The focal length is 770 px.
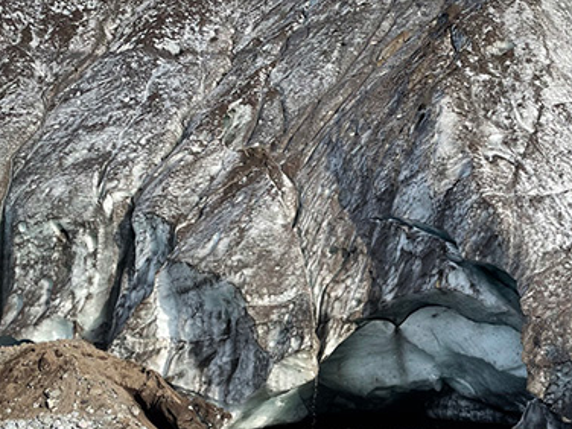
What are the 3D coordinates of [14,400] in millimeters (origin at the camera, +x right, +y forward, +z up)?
(-5573, 16434, -3887)

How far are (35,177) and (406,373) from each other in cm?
1513

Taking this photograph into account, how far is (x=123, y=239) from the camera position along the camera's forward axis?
25.5m

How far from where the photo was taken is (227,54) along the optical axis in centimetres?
3280

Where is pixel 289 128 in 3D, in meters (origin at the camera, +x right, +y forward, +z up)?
(0.18, 26.28, 2.86)

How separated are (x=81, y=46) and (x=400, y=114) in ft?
57.1

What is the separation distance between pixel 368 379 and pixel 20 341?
10841 millimetres

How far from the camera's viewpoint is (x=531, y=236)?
59.4 ft

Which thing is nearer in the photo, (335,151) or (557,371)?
(557,371)

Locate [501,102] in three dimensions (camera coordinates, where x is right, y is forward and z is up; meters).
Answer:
(6.39, 22.45, 3.33)

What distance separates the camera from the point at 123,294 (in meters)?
23.6

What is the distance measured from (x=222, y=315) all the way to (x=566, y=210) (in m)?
9.43

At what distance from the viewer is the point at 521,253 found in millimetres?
17705

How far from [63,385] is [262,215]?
771 centimetres

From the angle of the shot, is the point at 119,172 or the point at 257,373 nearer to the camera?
the point at 257,373

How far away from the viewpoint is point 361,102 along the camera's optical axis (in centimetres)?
2524

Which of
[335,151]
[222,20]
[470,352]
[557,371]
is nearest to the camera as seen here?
[557,371]

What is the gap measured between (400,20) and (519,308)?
1575 centimetres

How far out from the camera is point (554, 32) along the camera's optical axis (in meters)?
25.0

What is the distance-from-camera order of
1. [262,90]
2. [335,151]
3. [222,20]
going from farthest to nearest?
[222,20]
[262,90]
[335,151]

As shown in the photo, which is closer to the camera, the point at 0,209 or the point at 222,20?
the point at 0,209

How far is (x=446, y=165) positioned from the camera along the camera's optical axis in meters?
20.6

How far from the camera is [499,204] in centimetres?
1877
